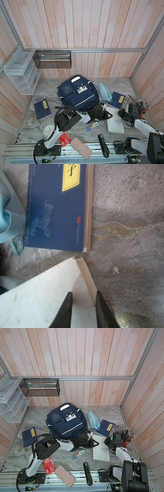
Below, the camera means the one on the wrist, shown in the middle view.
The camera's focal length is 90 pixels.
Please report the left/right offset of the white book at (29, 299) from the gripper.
Left: 59mm
